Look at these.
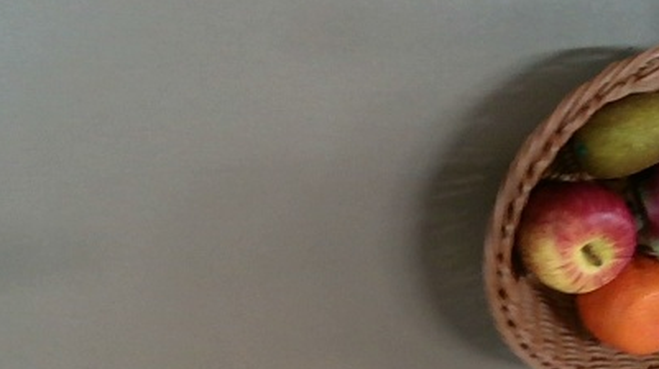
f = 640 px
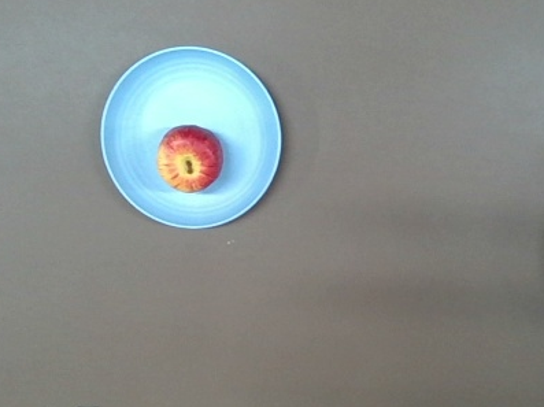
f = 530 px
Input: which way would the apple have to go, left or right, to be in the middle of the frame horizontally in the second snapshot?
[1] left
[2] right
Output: [2] right
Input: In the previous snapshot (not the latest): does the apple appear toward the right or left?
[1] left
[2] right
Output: [2] right
